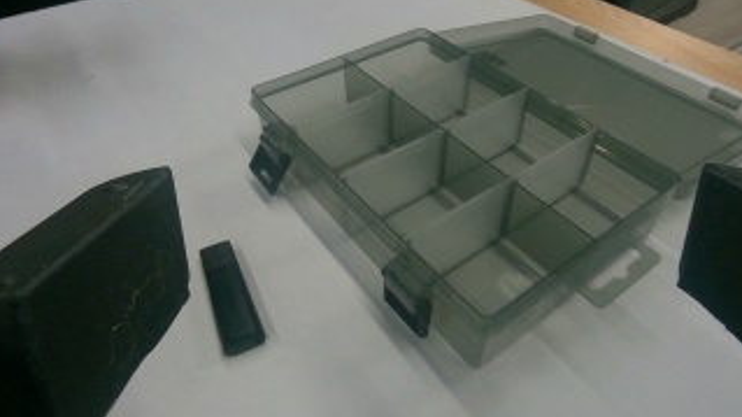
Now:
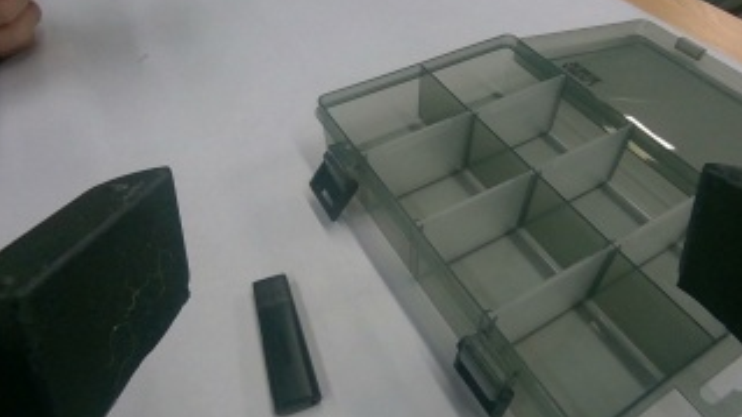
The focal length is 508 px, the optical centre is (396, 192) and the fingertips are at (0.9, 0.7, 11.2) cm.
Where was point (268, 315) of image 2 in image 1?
[214, 274]
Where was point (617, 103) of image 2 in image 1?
[520, 77]
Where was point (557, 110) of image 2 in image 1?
[468, 89]
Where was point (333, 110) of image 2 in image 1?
[267, 99]
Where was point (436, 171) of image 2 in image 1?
[363, 147]
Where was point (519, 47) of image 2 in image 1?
[433, 39]
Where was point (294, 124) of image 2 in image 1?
[232, 121]
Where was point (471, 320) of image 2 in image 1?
[392, 250]
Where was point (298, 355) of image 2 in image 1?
[243, 304]
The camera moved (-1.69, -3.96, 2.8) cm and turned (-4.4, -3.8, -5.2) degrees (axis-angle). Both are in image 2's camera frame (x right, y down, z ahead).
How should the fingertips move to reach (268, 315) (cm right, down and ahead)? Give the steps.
In image 1: (214, 274)
Lens distortion: small
Corrected for the turn = (214, 274) rotated by (4.4, 3.8, 5.2) degrees = (248, 218)
Parallax in y = 218 - 315 = -97 px
Pixels from centre = 218 - 192 = 26 px
Depth = (focal length * move down - pixels from centre * move ahead) / parallax = (508 * (-3.96) - 26 * 2.8) / (-97) = (-2011.68 - 72.8) / (-97) = -2084.48 / (-97) = 21.5 cm
Right of the camera = (x - centre x) * depth / focal length = (268 - 396) * 21.5 / 508 = -5.4 cm
Down from the camera = (y - centre y) * depth / focal length = (315 - 192) * 21.5 / 508 = 5.2 cm
From the fingertips = (right, down, depth) - fingertips = (-5.4, 5.2, 21.5) - (0.9, 0.7, 11.2) = (-6.3, 4.5, 10.3) cm
Is that point where the fingertips would close? no
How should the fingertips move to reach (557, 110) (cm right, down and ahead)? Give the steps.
In image 1: (468, 89)
Lens distortion: small
Corrected for the turn = (468, 89) rotated by (4.4, 3.8, 5.2) degrees = (516, 55)
Parallax in y = 55 - 110 = -55 px
Pixels from centre = 55 - 192 = -137 px
Depth = (focal length * move down - pixels from centre * move ahead) / parallax = (508 * (-3.96) - (-137) * 2.8) / (-55) = (-2011.68 - (-383.6)) / (-55) = -1628.08 / (-55) = 29.6 cm
Right of the camera = (x - centre x) * depth / focal length = (557 - 396) * 29.6 / 508 = 9.4 cm
Down from the camera = (y - centre y) * depth / focal length = (110 - 192) * 29.6 / 508 = -4.8 cm
From the fingertips = (right, down, depth) - fingertips = (9.4, -4.8, 29.6) - (0.9, 0.7, 11.2) = (8.5, -5.5, 18.4) cm
Is that point where the fingertips would close? no
